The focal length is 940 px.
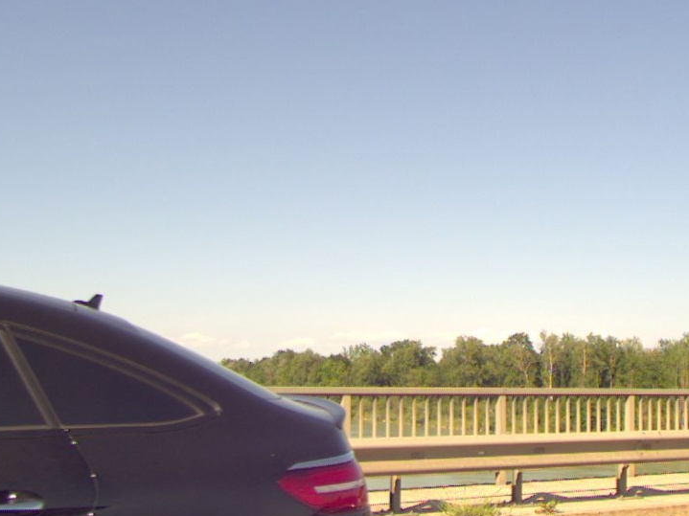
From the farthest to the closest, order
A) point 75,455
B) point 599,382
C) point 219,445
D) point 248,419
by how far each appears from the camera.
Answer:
point 599,382 > point 248,419 > point 219,445 > point 75,455

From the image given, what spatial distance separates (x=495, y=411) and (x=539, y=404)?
0.69 metres

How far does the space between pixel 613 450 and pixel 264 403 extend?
21.3ft

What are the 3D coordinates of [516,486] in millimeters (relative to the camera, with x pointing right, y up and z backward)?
(1710, -2175, -9117)

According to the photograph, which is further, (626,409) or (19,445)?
(626,409)

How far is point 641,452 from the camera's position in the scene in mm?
8910

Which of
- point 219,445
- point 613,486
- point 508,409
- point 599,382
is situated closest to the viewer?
point 219,445

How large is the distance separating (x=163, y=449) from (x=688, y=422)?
32.5 feet

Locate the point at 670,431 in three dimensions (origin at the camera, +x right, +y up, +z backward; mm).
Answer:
(3194, -1629, -9068)

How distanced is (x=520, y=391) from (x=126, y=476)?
26.5ft

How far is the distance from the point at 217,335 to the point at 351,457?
64 cm

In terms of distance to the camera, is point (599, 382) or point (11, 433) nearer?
point (11, 433)

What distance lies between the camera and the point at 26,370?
259 cm

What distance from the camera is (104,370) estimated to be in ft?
9.06

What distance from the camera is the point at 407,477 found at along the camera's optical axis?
3.20 metres

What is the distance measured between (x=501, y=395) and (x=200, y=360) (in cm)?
718

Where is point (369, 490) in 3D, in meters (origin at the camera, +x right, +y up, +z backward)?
(0.08, -0.74, -3.07)

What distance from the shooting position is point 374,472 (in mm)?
3027

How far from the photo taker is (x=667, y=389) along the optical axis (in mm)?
11220

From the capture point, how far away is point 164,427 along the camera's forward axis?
281 cm

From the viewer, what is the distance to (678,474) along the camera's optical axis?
34.4 feet

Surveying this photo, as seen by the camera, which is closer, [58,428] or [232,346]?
[58,428]

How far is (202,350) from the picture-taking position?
3.02m
